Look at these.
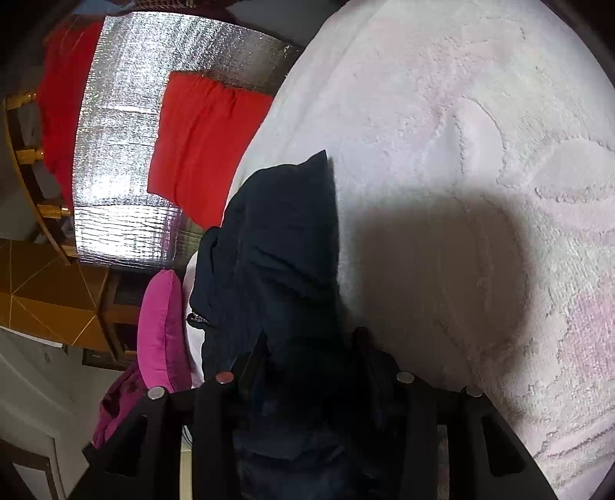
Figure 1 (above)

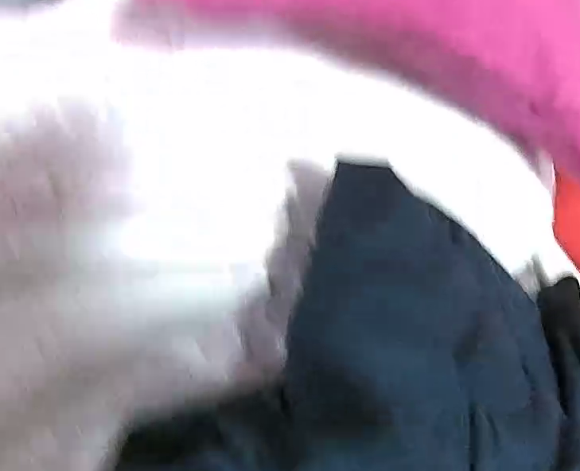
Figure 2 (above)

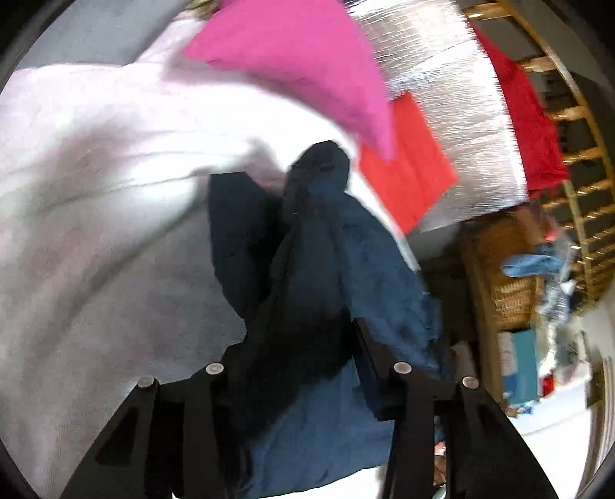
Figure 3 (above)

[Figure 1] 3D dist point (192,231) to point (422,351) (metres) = 0.949
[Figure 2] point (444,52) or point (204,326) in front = point (204,326)
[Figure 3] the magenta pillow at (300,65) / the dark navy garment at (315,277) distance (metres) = 0.228
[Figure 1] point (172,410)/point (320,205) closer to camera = point (172,410)
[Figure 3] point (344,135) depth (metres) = 0.384
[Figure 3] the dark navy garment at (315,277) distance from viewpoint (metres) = 0.125
